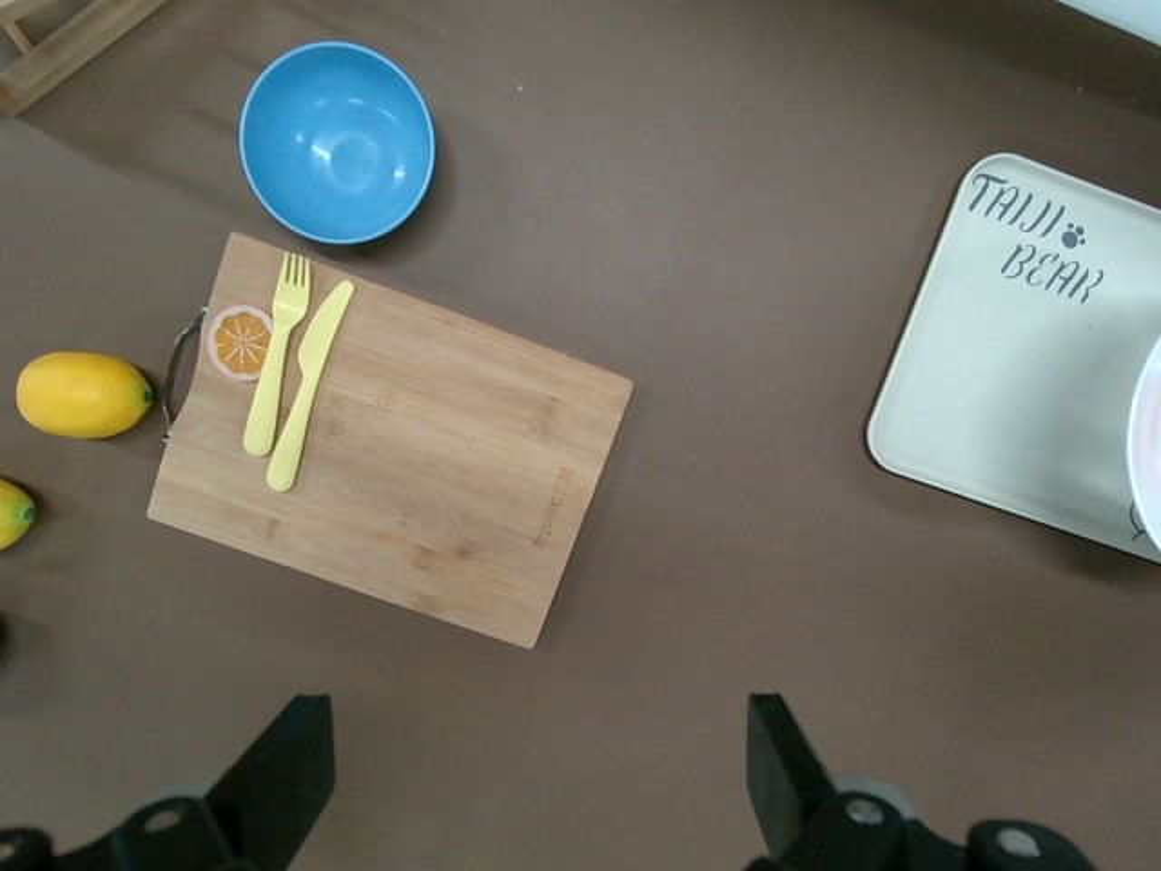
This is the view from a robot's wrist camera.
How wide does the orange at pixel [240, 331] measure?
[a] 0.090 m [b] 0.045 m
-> b
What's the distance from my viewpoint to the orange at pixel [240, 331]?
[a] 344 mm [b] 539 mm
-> b
